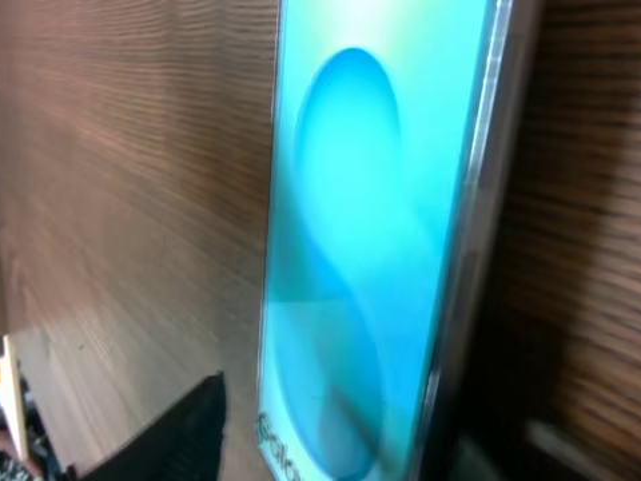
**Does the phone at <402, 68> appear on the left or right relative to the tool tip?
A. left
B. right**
B

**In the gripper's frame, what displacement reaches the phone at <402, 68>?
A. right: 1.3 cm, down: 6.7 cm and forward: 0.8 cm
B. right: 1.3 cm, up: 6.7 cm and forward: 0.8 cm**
B

